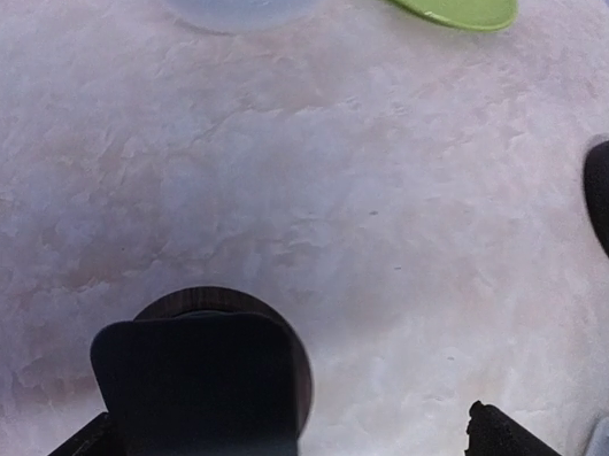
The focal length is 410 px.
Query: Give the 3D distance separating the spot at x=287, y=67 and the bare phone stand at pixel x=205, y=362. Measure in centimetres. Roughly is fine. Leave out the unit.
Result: 18
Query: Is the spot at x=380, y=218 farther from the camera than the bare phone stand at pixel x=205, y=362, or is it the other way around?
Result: spot at x=380, y=218
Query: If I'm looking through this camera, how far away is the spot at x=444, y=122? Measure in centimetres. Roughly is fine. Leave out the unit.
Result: 24
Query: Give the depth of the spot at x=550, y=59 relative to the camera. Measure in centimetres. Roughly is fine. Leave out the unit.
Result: 29
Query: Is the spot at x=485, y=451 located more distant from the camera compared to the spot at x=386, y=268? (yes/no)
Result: no
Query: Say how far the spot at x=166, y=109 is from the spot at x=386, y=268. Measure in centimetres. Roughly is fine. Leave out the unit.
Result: 15
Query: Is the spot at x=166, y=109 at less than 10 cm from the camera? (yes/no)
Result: no
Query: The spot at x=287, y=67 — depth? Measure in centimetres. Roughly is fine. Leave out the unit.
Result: 23
